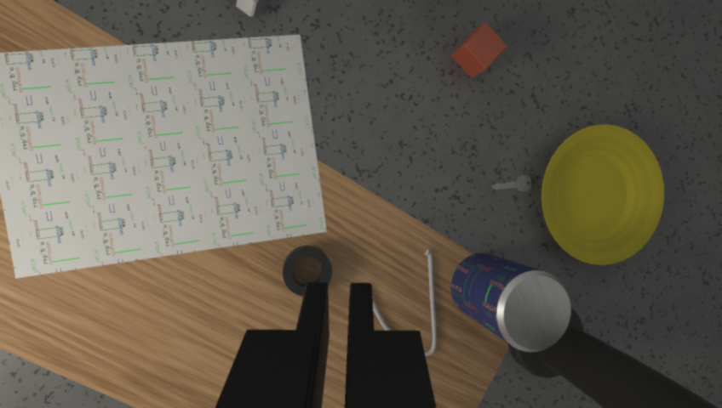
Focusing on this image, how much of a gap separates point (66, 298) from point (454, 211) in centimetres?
40.6

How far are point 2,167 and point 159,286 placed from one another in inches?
7.03

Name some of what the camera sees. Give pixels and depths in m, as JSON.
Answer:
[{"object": "plate", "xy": [603, 195], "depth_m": 0.476}, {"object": "key", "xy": [517, 184], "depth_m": 0.456}, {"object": "cube", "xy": [478, 50], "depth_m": 0.409}, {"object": "can", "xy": [512, 300], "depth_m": 0.342}]

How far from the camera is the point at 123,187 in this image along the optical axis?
0.384m

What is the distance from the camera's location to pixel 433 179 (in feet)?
1.448

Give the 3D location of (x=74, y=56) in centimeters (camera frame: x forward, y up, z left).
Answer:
(37.3, 14.1, 27.3)

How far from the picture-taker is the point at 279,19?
0.406 m

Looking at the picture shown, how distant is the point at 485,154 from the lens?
45.2 centimetres

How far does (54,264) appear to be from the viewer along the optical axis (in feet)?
1.230

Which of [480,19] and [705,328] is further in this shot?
[705,328]

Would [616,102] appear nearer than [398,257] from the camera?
No

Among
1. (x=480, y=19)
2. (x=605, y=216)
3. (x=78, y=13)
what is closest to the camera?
(x=78, y=13)

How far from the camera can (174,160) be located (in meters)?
0.391

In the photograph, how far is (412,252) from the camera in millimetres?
439

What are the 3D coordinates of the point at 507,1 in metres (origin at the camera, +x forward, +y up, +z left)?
(0.451, 0.234, -0.168)

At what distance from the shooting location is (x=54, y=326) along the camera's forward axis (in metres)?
0.377

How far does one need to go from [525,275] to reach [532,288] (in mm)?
13

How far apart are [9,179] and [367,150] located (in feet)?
1.127
